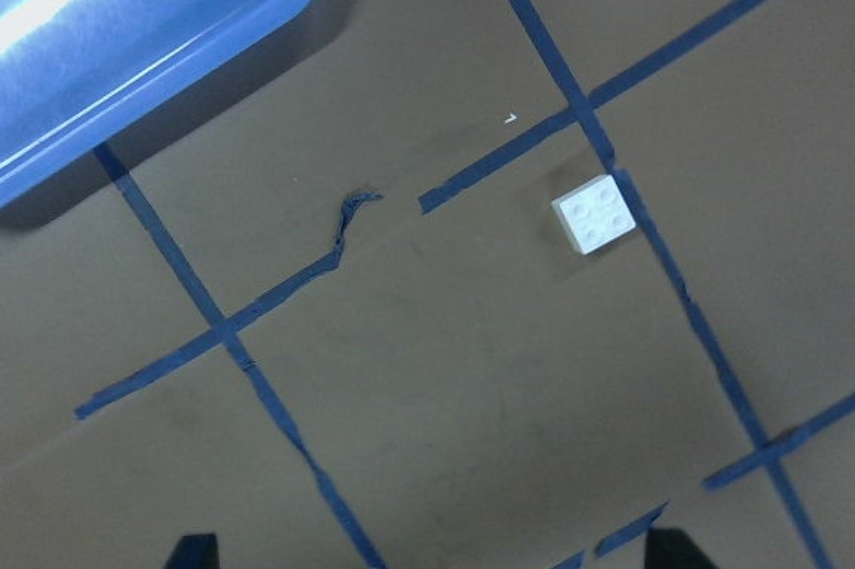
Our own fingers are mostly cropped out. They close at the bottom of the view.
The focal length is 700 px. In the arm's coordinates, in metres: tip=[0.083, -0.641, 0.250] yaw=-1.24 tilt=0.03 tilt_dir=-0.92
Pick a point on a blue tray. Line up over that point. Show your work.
Blue tray: at (36, 42)
Spot straight below the gripper: (385, 351)
Error right in the picture ≈ -0.187 m
Error up in the picture ≈ 0.177 m
Picture right, in the arm's axes = (cos(yaw), sin(yaw)) = (cos(-1.24), sin(-1.24)) = (0.325, -0.946)
Picture up, in the arm's axes = (-sin(yaw), cos(yaw)) = (0.946, 0.325)
Move = error right · picture right + error up · picture up = -0.187 · (0.325, -0.946) + 0.177 · (0.946, 0.325) = (0.107, 0.234) m
Target = tip + move = (0.083, -0.641) + (0.107, 0.234) = (0.190, -0.407) m
Length of the move = √(0.107² + 0.234²) = 0.257 m
Already lined up (within 0.02 m)? 0.257 ≥ 0.02, so no
